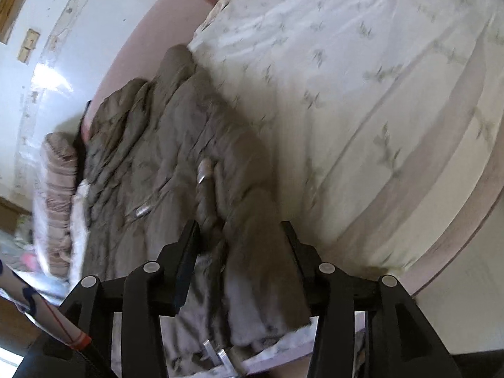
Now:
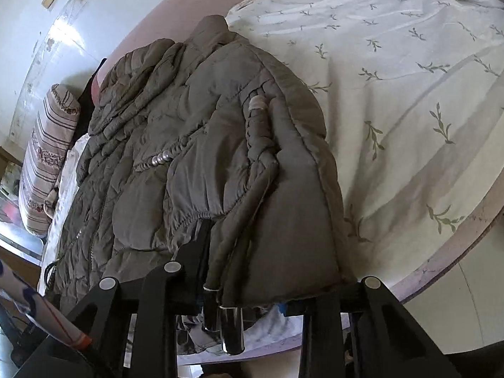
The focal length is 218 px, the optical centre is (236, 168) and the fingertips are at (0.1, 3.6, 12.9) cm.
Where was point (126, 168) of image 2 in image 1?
[120, 218]
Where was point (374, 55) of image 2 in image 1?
[318, 71]
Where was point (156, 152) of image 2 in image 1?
[138, 203]
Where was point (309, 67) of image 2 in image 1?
[256, 99]
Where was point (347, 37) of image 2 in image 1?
[293, 52]
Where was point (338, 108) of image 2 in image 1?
[280, 148]
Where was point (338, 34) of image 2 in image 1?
[285, 50]
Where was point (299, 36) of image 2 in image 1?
[251, 57]
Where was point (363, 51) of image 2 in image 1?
[308, 69]
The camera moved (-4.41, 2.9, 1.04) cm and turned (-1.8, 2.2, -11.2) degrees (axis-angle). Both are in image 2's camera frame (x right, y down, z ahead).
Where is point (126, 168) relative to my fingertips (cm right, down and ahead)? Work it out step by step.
Same point in image 1: (120, 218)
Lens distortion: too large to triangulate
Estimated depth ≈ 26.7 cm
Right of the camera ≈ -14.8 cm
Down from the camera ≈ 0.0 cm
Offset = (right, down, depth) - fingertips = (-14.8, 0.0, 26.7) - (0.1, 3.6, 12.9) = (-14.9, -3.6, 13.8) cm
Is that point where the fingertips would close? no
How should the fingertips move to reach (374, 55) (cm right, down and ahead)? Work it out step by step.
Same point in image 1: (318, 71)
Lens distortion: too large to triangulate
Estimated depth ≈ 13.8 cm
Right of the camera ≈ 11.5 cm
Down from the camera ≈ -9.6 cm
Offset = (right, down, depth) - fingertips = (11.5, -9.6, 13.8) - (0.1, 3.6, 12.9) = (11.4, -13.2, 0.9) cm
Is that point where the fingertips would close? no
